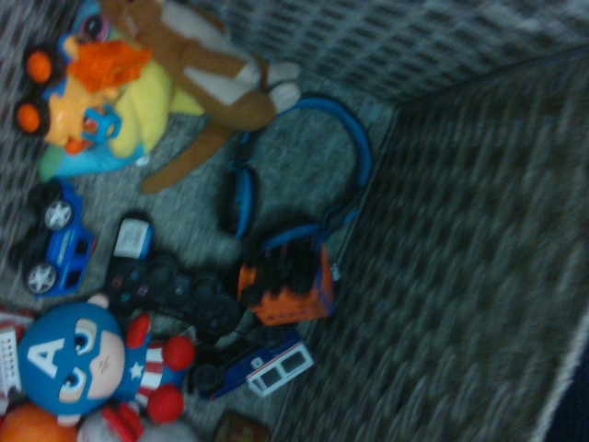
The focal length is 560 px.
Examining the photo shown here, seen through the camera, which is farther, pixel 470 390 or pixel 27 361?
pixel 27 361

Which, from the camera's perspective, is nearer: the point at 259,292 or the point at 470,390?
the point at 470,390

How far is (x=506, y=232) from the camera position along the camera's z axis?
1.178 ft

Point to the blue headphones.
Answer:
[358,148]

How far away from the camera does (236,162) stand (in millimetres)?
537

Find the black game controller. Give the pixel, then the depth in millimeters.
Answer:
(170, 293), 535 millimeters

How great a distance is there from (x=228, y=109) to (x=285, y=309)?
18.5cm

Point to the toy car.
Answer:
(287, 284)

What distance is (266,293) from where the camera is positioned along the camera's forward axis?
50.1 centimetres

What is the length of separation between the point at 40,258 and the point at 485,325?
1.207 feet

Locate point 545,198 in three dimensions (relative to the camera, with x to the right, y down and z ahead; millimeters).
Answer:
(149, -10, 336)

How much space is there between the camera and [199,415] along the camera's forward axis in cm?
60.4

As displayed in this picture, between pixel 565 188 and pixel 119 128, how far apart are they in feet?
1.096

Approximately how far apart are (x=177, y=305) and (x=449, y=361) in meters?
0.272

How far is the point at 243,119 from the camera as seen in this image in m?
0.465

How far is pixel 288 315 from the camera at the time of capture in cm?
51.2

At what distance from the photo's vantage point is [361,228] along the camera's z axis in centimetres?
57.3

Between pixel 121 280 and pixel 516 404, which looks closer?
pixel 516 404

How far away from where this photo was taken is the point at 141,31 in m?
0.426

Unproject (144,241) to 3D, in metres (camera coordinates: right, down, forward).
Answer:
(-0.143, 0.025, 0.528)
